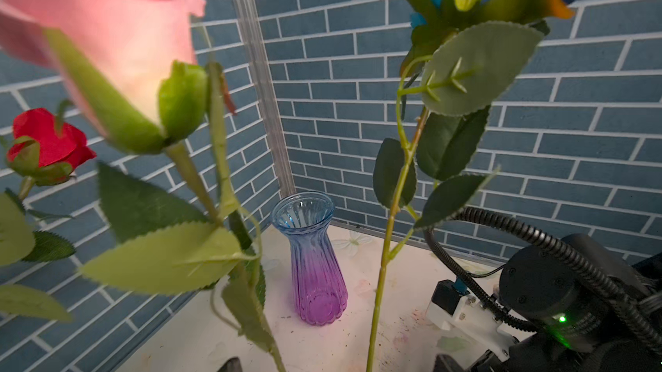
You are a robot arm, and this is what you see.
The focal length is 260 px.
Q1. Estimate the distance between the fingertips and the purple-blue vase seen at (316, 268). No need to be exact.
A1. Something like 14 in.

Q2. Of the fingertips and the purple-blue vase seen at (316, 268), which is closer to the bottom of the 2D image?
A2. The fingertips are closer to the bottom edge than the purple-blue vase seen at (316, 268).

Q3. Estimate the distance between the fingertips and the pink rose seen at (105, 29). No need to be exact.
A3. Something like 5 in.

